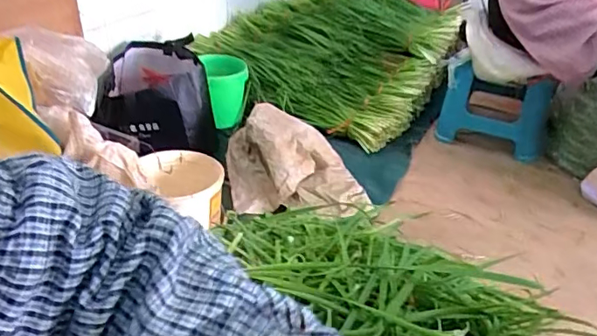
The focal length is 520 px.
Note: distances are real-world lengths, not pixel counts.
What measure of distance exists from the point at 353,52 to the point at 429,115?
11.69 inches

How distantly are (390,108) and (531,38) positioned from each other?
0.409m

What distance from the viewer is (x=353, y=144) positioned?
1506 millimetres

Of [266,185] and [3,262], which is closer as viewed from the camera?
[3,262]

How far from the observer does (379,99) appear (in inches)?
59.20

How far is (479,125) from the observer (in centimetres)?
153.1

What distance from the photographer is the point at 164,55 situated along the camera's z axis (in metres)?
1.386

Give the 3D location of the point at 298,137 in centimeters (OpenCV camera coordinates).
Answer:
(0.0, -7.3, 126.9)

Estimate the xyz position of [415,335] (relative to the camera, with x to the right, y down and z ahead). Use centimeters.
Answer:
(11.1, 15.8, 49.5)

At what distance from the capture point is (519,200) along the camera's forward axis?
135.1 centimetres

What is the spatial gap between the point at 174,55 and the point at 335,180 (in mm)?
547

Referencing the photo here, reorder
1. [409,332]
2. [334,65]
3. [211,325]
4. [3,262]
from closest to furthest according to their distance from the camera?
[3,262] → [211,325] → [409,332] → [334,65]

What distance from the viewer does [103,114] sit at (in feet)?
4.488

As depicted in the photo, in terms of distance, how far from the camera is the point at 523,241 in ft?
4.178

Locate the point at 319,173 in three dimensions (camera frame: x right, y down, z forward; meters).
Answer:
(0.051, 0.014, 1.284)

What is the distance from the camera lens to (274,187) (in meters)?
1.242

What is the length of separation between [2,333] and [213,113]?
124.5cm

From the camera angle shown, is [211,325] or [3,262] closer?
[3,262]

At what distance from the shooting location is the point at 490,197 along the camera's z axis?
1.348 meters

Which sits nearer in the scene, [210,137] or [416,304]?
[416,304]

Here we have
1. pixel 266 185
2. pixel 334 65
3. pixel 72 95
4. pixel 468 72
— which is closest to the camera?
pixel 72 95

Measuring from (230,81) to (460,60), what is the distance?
0.601 meters

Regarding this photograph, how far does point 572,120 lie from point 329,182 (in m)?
0.686
